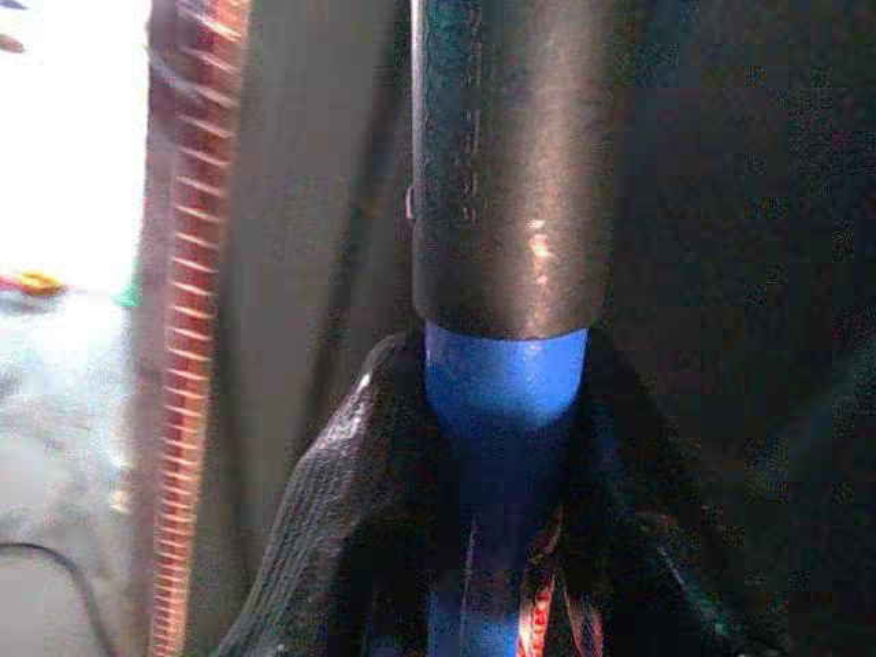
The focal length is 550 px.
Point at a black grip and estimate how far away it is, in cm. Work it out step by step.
Position in the image: (512, 78)
Edges: (414, 169), (611, 169)
Apparent span = 611 - 414 = 197 px
Physical span ≈ 2.2 cm
Depth = focal length × physical span / apparent span = 550 × 2.2 / 197 = 6.1 cm
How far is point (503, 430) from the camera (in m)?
0.066
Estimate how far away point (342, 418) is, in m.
0.067
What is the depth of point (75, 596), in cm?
76.3
